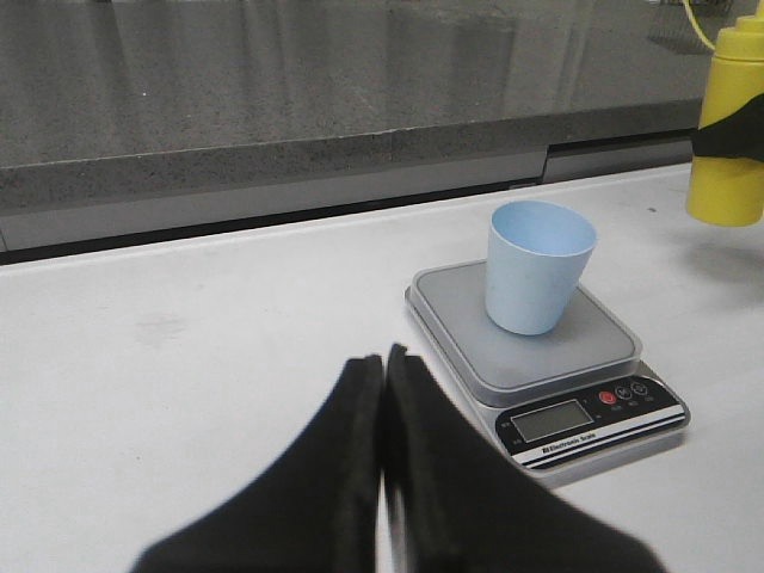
**the cup at (542, 241), width
(in mm)**
Around 65 mm

